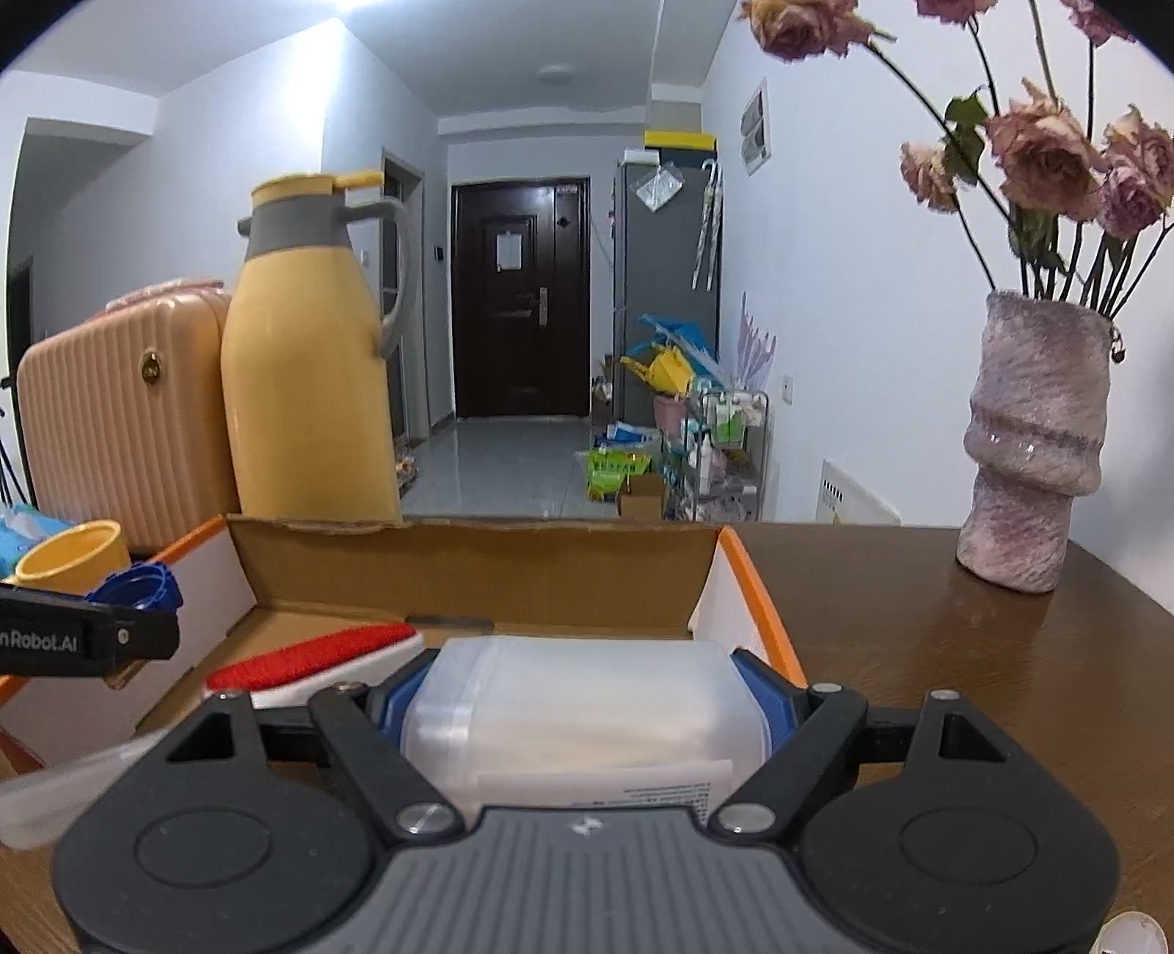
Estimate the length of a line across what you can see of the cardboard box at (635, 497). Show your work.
True size ~ 18.5 cm
Endpoints: (616, 497), (666, 497)
Size in pixels = 666 - 616 = 50 px
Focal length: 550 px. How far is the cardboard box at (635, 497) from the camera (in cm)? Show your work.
Depth = focal length * true size / size in pixels = 550 * 18.5 / 50 = 203.5 cm
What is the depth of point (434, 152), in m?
3.470
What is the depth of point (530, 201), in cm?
386.6
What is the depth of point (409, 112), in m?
2.858
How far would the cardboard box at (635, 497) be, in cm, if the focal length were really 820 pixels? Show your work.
Depth = focal length * true size / size in pixels = 820 * 18.5 / 50 = 303.4 cm
